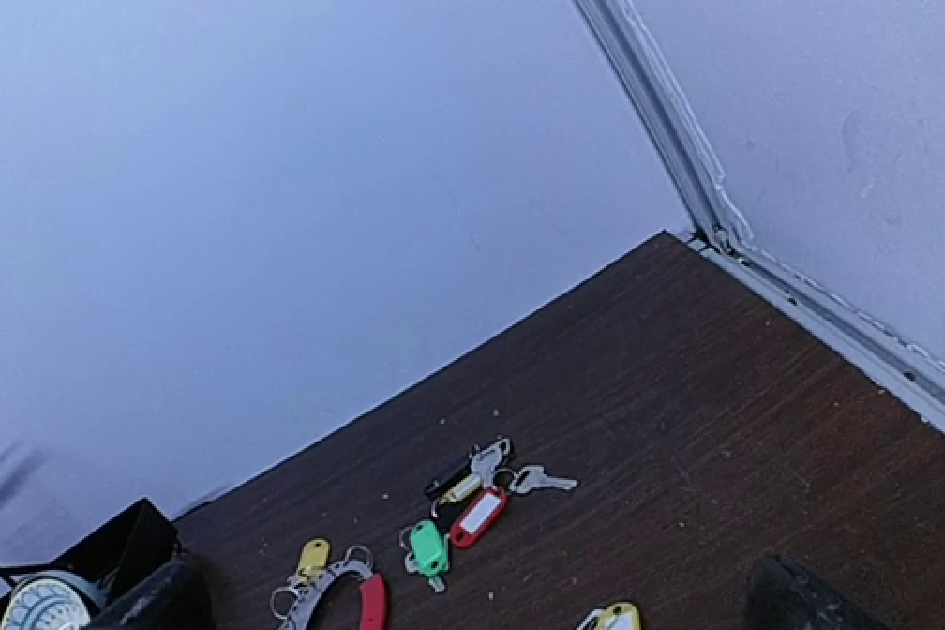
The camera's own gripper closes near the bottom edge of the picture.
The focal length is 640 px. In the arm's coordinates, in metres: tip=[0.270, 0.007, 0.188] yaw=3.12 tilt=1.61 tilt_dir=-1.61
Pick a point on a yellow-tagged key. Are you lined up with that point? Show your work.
Yellow-tagged key: at (619, 627)
Where the gripper would land if lowered straight down: below the image
Error right in the image ≈ -0.034 m
Error up in the image ≈ 0.121 m
Image right, in the arm's axes = (cos(yaw), sin(yaw)) = (cos(3.12), sin(3.12)) = (-1.000, 0.022)
Image up, in the arm's axes = (-sin(yaw), cos(yaw)) = (-0.022, -1.000)
Move = error right × image right + error up × image up = -0.034 × (-1.000, 0.022) + 0.121 × (-0.022, -1.000) = (0.031, -0.122) m
New position = tip + move = (0.270, 0.007) + (0.031, -0.122) = (0.301, -0.115) m
Distance to move = √(0.031² + (-0.122)²) = 0.126 m
Lined up (within 0.02 m)? 0.126 ≥ 0.02, so no
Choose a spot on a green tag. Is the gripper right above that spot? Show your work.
Green tag: at (428, 542)
Where the gripper would land if lowered straight down: below the image
Error right in the image ≈ -0.148 m
Error up in the image ≈ 0.240 m
Image right, in the arm's axes = (cos(yaw), sin(yaw)) = (cos(3.12), sin(3.12)) = (-1.000, 0.022)
Image up, in the arm's axes = (-sin(yaw), cos(yaw)) = (-0.022, -1.000)
Move = error right × image right + error up × image up = -0.148 × (-1.000, 0.022) + 0.240 × (-0.022, -1.000) = (0.143, -0.243) m
New position = tip + move = (0.270, 0.007) + (0.143, -0.243) = (0.413, -0.236) m
Distance to move = √(0.143² + (-0.243)²) = 0.282 m
Lined up (within 0.02 m)? 0.282 ≥ 0.02, so no
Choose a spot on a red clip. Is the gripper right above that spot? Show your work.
Red clip: at (490, 503)
Where the gripper would land if lowered straight down: below the image
Error right in the image ≈ -0.101 m
Error up in the image ≈ 0.254 m
Image right, in the arm's axes = (cos(yaw), sin(yaw)) = (cos(3.12), sin(3.12)) = (-1.000, 0.022)
Image up, in the arm's axes = (-sin(yaw), cos(yaw)) = (-0.022, -1.000)
Move = error right × image right + error up × image up = -0.101 × (-1.000, 0.022) + 0.254 × (-0.022, -1.000) = (0.095, -0.256) m
New position = tip + move = (0.270, 0.007) + (0.095, -0.256) = (0.365, -0.249) m
Distance to move = √(0.095² + (-0.256)²) = 0.273 m
Lined up (within 0.02 m)? 0.273 ≥ 0.02, so no
